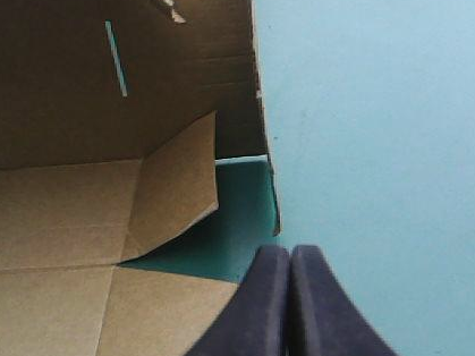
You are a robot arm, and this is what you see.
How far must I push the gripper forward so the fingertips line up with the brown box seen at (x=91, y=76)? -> 11 in
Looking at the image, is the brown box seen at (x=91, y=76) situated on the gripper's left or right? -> Left
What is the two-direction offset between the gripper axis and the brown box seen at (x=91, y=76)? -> 5 in to the left, 1 in down
